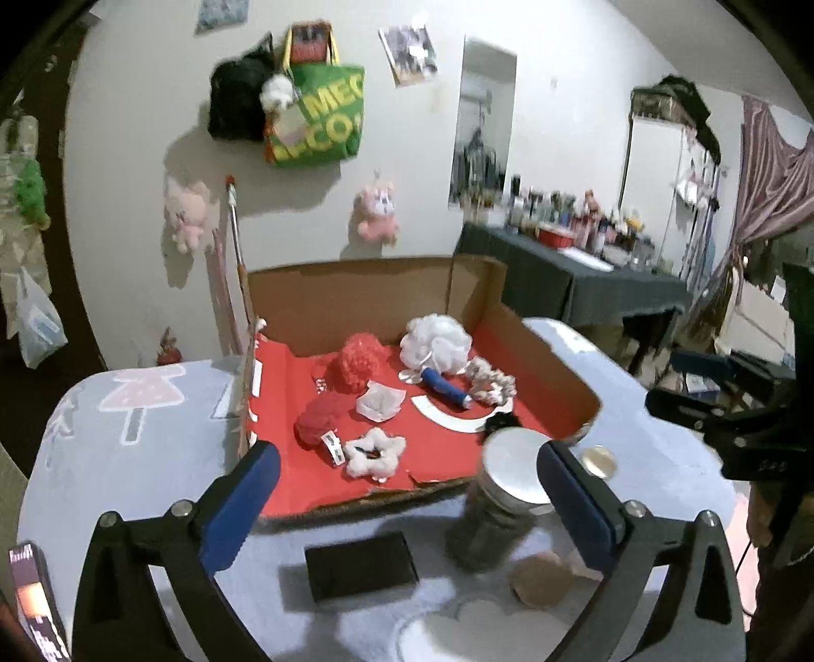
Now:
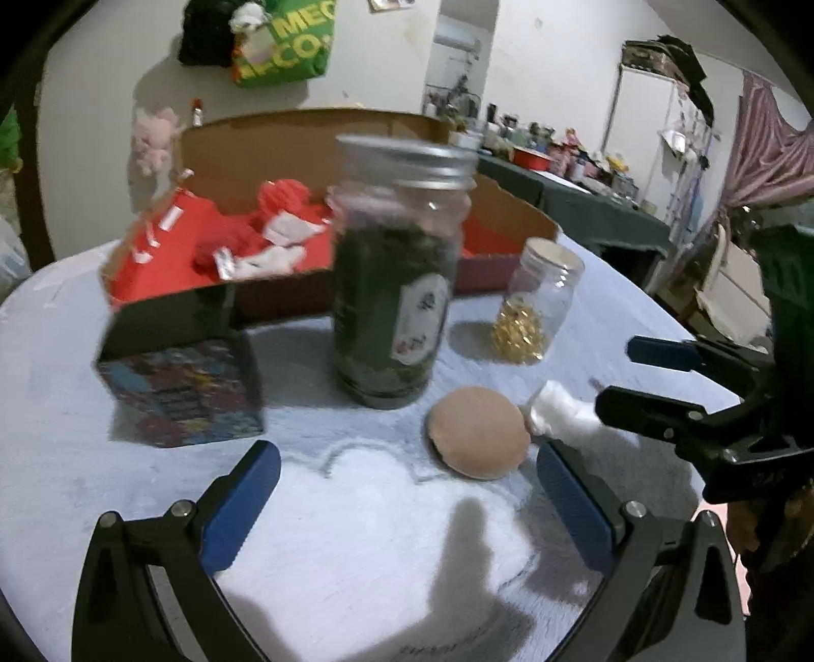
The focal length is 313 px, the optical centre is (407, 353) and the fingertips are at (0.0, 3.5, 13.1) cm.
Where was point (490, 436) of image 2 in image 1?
[549, 588]
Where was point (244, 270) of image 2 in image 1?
[358, 460]
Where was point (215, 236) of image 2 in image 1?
[318, 418]
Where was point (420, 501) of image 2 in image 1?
[510, 624]
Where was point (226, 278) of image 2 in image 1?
[340, 464]
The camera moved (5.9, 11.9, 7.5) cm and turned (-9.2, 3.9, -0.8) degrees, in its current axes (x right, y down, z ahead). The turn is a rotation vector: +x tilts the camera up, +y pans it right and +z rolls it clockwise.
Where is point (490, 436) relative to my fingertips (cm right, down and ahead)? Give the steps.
In image 1: (549, 588)
Lens distortion: too large to triangulate
Depth ≈ 14.8 cm
Right of the camera ≈ 4.1 cm
Down from the camera ≈ 4.1 cm
From the fingertips = (right, down, depth) − fingertips = (4.1, 4.1, 14.8) − (0.0, 3.5, 13.1) = (4.1, 0.6, 1.7) cm
Is that point where the fingertips would close? maybe
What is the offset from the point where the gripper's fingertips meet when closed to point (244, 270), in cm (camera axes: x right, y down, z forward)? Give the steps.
In image 1: (358, 460)
Lens distortion: too large to triangulate
Depth ≈ 21.3 cm
Right of the camera ≈ -12.7 cm
Down from the camera ≈ -6.5 cm
From the fingertips = (right, down, depth) − fingertips = (-12.7, -6.5, 21.3) − (0.0, 3.5, 13.1) = (-12.7, -10.0, 8.2) cm
Is that point where the fingertips would close? no
